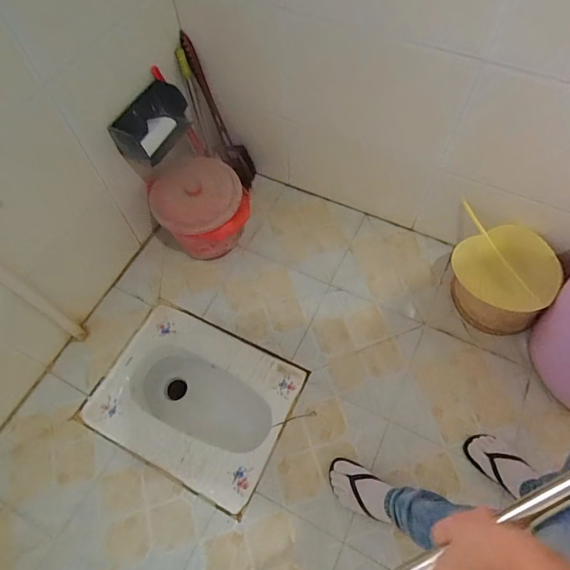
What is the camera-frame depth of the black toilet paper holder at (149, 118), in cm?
107.5
